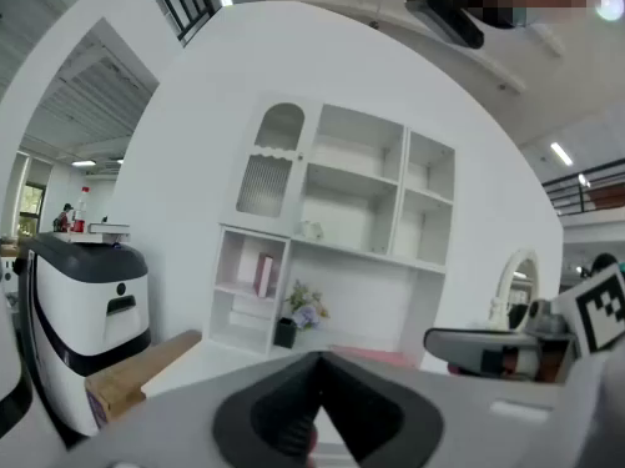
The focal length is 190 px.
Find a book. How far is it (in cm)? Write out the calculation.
Pixel: (265, 261)
Endpoints: (259, 295), (266, 255)
Span in the image = sqrt((266 - 259)**2 + (295 - 255)**2) = 41 px
Real span ~ 15.7 cm
Depth = focal length * real span / span in the image = 190 * 15.7 / 41 = 72.8 cm
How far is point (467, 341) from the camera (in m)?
0.12
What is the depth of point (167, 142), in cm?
91.9
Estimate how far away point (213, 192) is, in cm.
92.6
